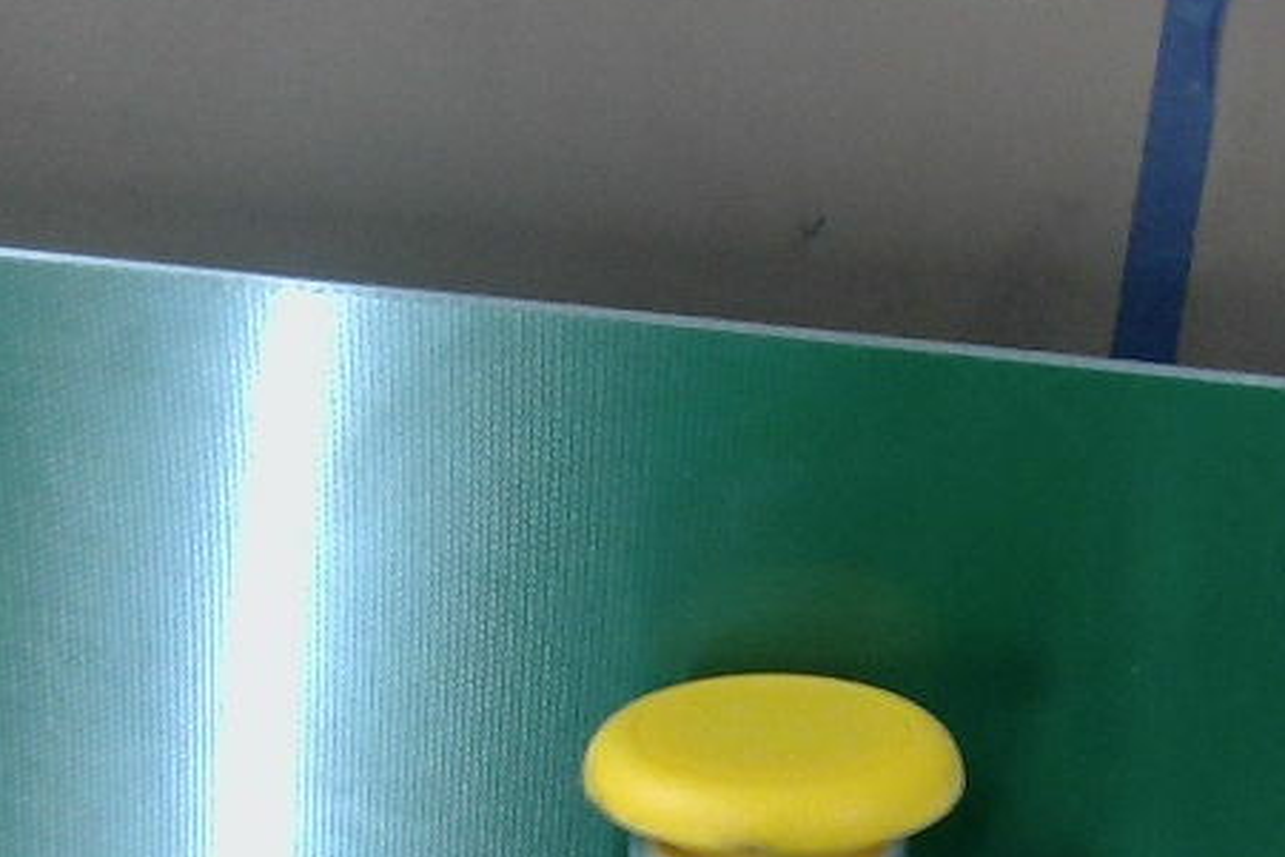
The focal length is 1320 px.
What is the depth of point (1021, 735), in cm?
15.6
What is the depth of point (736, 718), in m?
0.143
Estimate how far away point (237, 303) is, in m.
0.152
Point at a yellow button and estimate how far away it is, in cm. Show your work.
Pixel: (750, 773)
Edges: (585, 774), (961, 774)
Apparent size = 961 - 585 = 376 px
Physical size ≈ 4.0 cm
Distance = focal length × physical size / apparent size = 1320 × 4.0 / 376 = 14.0 cm
